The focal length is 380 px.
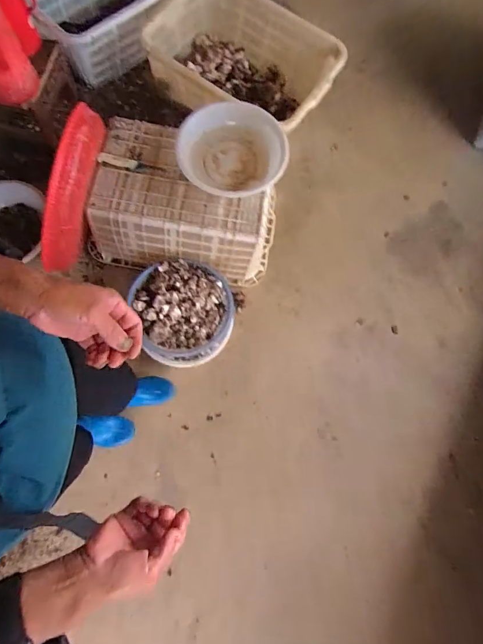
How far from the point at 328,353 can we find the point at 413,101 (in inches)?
42.24

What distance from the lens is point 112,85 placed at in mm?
1317

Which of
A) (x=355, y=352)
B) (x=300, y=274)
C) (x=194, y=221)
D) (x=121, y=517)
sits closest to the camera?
(x=121, y=517)

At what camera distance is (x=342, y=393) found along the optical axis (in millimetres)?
1279

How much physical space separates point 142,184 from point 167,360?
536mm

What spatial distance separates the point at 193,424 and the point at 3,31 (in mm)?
1274

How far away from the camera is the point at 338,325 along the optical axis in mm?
1296

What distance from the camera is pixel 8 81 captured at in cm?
99.5

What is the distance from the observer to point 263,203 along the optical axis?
1084 millimetres

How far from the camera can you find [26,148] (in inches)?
54.36

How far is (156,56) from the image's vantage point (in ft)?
3.881

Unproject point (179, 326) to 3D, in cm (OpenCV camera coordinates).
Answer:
(-18.5, 1.0, 110.8)

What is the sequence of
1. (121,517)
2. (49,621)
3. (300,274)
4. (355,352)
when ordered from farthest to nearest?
(300,274) → (355,352) → (121,517) → (49,621)

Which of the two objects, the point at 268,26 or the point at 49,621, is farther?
the point at 268,26

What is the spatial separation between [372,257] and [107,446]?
1122 millimetres

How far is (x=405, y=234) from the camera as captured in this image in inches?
57.38

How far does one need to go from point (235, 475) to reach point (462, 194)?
1.307 meters

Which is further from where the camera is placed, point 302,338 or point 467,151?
point 467,151

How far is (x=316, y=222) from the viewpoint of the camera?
143.1 centimetres

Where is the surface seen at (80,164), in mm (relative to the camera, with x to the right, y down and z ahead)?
(-397, -387, 873)

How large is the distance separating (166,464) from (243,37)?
1.579m

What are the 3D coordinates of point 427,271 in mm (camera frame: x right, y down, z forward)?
(683, -191, 1453)
